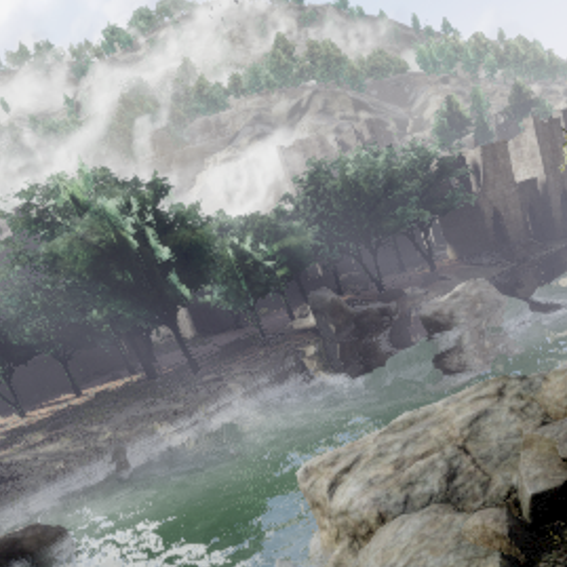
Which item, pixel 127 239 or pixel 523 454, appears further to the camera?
pixel 127 239

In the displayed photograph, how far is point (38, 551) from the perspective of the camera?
21850 millimetres

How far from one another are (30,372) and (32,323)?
967 centimetres

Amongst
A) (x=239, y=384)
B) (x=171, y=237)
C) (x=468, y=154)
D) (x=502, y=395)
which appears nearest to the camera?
(x=502, y=395)

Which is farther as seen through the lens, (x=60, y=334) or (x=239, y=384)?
(x=60, y=334)

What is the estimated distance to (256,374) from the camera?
41.8m

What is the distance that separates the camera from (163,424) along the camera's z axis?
35.2 m

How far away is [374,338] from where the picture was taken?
4728 cm

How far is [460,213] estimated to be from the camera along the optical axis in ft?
224

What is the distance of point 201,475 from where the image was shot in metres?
28.6

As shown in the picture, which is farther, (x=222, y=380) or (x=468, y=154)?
(x=468, y=154)

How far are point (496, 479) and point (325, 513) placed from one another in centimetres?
422

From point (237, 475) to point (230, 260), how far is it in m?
23.6

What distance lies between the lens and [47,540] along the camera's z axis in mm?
22152

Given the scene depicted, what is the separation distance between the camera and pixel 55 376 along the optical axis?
2136 inches

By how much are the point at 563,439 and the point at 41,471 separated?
2577 centimetres

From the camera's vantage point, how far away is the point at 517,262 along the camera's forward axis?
63.6 metres

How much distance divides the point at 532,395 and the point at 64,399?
123 ft

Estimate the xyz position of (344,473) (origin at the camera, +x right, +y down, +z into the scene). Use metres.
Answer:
(1.41, 4.47, 15.51)

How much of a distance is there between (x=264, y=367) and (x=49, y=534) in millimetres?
21479

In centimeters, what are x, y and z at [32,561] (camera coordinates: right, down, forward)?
(-773, 883, 2206)

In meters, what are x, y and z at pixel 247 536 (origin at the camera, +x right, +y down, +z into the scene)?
(-1.18, 8.14, 21.35)

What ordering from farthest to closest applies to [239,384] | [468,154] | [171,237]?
[468,154] → [171,237] → [239,384]
